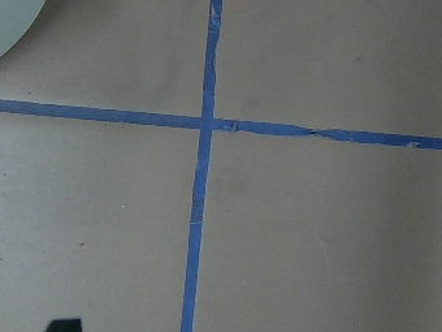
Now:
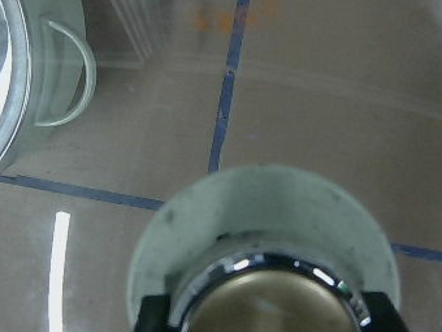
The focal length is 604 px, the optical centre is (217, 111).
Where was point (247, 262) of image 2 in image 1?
out of view
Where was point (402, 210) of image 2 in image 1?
[407, 97]
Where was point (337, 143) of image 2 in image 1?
[334, 31]
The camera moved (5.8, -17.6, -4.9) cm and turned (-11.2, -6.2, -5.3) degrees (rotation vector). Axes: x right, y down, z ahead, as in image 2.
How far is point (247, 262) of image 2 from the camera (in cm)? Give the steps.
Match in image 1: out of view, so can't triangulate
Depth by eye ≈ 12.8 cm
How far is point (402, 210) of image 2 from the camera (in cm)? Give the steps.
Match in image 1: (407, 97)
Lens distortion: small
Corrected for the turn = (407, 97) rotated by (11.2, 6.2, 5.3) degrees = (493, -4)
Parallax in y = -4 − 210 = -214 px
Pixels from centre = -4 − 111 = -115 px
Depth = (focal length × move down − pixels from centre × move ahead) ÷ parallax = (604 × (-17.6) − (-115) × (-4.9)) ÷ (-214) = (-10630.4 − 563.5) ÷ (-214) = -11193.9 ÷ (-214) = 52.3 cm
